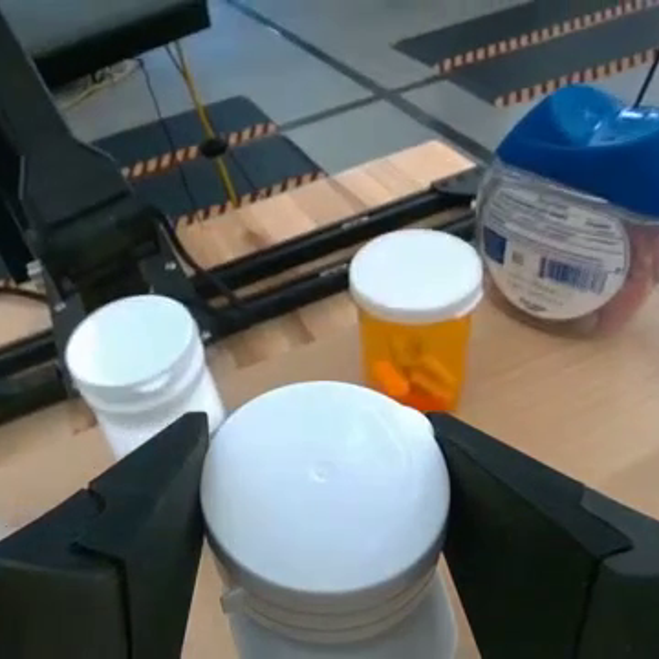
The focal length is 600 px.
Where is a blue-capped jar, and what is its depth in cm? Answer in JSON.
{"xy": [586, 189], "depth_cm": 21.2}
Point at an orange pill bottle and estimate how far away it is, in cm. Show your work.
Position in the image: (414, 271)
Endpoints: (359, 320), (471, 320)
Apparent size = 471 - 359 = 112 px
Physical size ~ 3.8 cm
Distance from the camera = focal length * physical size / apparent size = 600 * 3.8 / 112 = 20.4 cm
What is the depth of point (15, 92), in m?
0.412
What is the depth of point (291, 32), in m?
3.689
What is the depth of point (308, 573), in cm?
8.3
